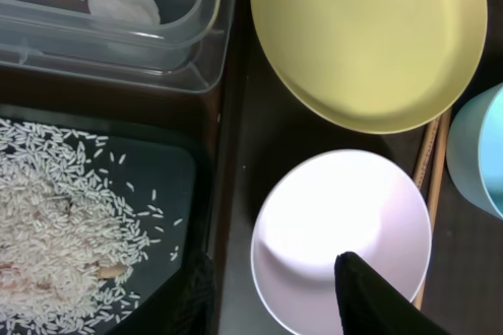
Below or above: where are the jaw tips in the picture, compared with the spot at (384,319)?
above
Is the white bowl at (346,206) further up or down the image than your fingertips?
up
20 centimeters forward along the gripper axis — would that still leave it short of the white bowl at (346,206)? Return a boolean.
false
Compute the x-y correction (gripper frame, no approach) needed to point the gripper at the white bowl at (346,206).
right 5.5 centimeters and down 7.2 centimeters
